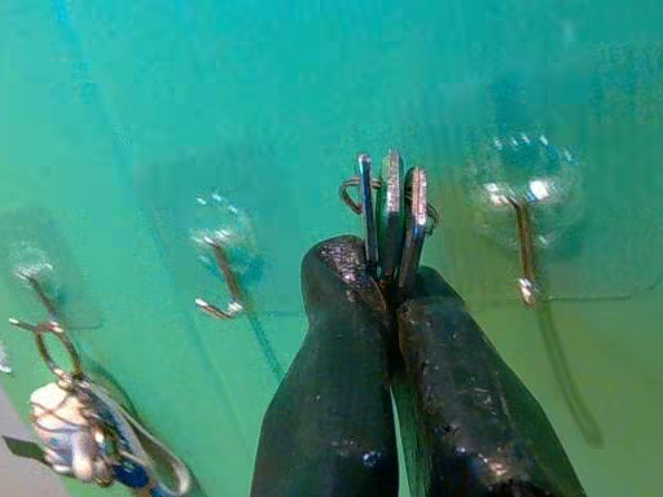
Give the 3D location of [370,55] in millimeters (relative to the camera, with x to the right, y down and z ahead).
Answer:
(9, -46, 124)

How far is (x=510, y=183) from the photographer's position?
0.399 ft

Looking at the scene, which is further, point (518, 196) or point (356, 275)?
point (518, 196)

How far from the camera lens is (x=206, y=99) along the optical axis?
0.488 feet

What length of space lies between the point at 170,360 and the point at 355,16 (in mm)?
151

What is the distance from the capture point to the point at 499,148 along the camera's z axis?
0.120m

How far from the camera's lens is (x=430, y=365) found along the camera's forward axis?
7.0 cm

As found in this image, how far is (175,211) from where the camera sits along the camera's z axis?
172 mm

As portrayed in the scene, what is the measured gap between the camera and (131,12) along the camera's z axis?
147 mm

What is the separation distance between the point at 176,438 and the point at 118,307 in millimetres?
69

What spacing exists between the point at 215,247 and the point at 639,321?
0.408ft

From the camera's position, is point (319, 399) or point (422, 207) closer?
point (319, 399)

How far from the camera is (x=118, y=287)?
8.01 inches

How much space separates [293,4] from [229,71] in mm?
26

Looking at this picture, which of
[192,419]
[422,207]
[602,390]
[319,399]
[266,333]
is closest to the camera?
[319,399]

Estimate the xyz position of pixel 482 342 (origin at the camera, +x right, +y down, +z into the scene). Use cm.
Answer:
(2.2, 1.4, 7.5)

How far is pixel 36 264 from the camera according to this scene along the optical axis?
0.220 m

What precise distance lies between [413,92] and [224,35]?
0.054m

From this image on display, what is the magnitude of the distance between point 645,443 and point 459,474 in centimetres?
10.5

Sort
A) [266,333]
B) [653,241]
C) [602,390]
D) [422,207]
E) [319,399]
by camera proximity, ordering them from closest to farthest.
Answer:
[319,399] < [422,207] < [653,241] < [602,390] < [266,333]

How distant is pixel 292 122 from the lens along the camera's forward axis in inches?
5.52

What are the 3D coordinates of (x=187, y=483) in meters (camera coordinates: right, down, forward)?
(-0.068, 0.110, 0.238)

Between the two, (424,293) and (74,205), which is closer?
(424,293)
